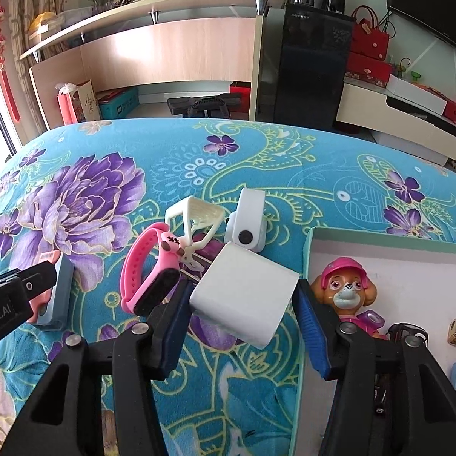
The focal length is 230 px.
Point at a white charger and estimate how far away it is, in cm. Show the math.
Position in the image: (245, 291)
Opposite edges: (204, 273), (283, 313)
Size in pixels = sqrt((283 - 204)**2 + (313 - 273)**2) = 89 px
Real size ~ 4.2 cm
Distance from the camera = focal length * real size / size in pixels = 230 * 4.2 / 89 = 10.9 cm
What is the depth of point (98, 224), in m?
0.20
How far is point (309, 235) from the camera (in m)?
0.17
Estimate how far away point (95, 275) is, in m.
0.17
